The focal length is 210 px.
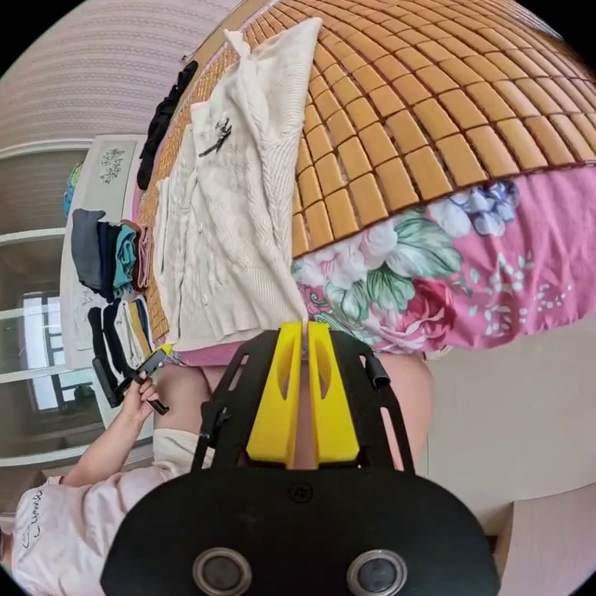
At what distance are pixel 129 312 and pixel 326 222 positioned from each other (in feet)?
2.941

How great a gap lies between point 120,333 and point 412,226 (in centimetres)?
95.7

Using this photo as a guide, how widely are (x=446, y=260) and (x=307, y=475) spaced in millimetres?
135

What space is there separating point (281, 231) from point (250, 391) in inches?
5.75

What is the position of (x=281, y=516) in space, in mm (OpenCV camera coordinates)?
(-4, 49, 33)

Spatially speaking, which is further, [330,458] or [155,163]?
[155,163]

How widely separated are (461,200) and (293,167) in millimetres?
143

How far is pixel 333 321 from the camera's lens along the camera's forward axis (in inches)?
7.15

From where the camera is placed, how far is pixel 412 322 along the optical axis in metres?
0.139

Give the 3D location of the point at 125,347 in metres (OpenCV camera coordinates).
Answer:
(-0.680, 0.174, 0.673)

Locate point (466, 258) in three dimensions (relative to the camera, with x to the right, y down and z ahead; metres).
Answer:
(0.103, -0.027, 0.108)

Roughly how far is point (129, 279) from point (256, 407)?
834 millimetres

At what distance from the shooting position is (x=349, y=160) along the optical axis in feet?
0.492

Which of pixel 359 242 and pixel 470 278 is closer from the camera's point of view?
pixel 470 278

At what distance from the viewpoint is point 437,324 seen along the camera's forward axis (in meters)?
0.131

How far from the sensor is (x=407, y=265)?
0.428 feet

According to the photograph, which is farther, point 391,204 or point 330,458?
point 391,204

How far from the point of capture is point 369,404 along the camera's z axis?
0.224ft

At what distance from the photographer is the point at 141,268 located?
69.8 cm

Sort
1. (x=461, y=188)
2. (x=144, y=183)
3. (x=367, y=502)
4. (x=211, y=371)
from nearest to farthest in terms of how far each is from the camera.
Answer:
(x=367, y=502) < (x=461, y=188) < (x=211, y=371) < (x=144, y=183)

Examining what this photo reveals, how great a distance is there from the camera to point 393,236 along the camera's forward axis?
0.439ft

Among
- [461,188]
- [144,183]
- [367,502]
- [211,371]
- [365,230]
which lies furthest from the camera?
[144,183]

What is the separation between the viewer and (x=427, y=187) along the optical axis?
11.4cm
